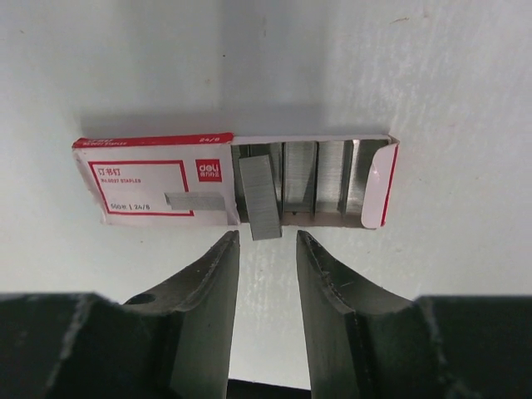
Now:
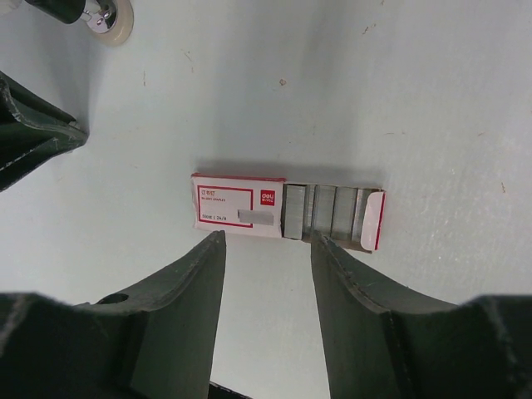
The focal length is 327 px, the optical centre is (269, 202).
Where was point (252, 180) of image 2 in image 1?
[178, 145]
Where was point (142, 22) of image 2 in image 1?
out of view
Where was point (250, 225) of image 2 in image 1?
[190, 213]
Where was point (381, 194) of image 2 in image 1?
[393, 148]
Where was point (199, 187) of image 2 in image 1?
[93, 164]
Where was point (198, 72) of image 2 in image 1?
out of view
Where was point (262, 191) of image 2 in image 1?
[198, 161]
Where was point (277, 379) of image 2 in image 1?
[259, 363]
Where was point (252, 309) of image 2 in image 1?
hidden
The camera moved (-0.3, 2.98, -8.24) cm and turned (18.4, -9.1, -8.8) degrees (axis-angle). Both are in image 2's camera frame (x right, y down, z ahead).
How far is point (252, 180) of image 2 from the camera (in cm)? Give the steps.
In image 1: (178, 145)
Lens distortion: small
Corrected for the turn = (178, 145) rotated by (-18.4, 9.1, 8.8) degrees = (234, 242)
Disparity in y = 242 − 180 = 62 px
Pixels from centre = 242 − 202 = 40 px
Depth = (focal length × move down − pixels from centre × move ahead) ÷ disparity = (327 × 2.98 − 40 × (-8.24)) ÷ 62 = (974.46 − (-329.6)) ÷ 62 = 1304.06 ÷ 62 = 21.0 cm
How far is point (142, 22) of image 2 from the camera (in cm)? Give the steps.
In image 1: out of view, so can't triangulate
Estimated depth ≈ 22.6 cm
